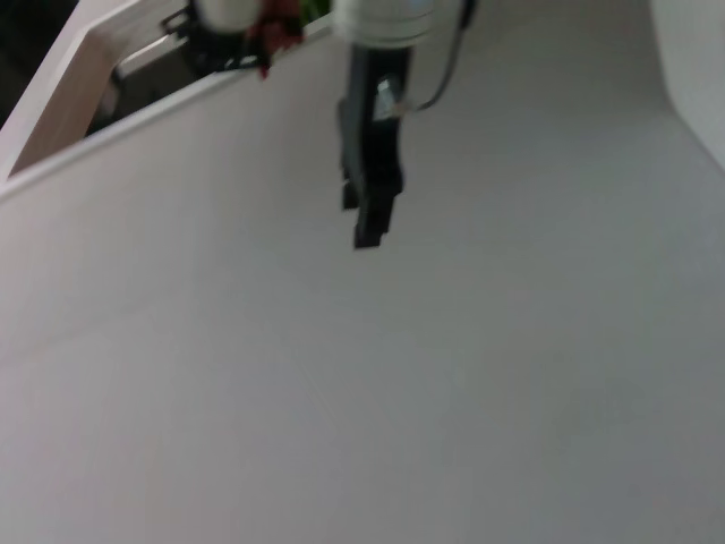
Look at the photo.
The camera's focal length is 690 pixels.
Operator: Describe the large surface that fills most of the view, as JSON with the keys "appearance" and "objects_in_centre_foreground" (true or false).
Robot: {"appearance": "plain, smooth and pale grey or white", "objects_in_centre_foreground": false}
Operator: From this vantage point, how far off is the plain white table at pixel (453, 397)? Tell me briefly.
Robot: About 18.1 inches.
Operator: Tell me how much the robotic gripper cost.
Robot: I can't tell what the gripper cost from this photo.
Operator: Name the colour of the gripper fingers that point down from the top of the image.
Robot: The gripper fingers are black.
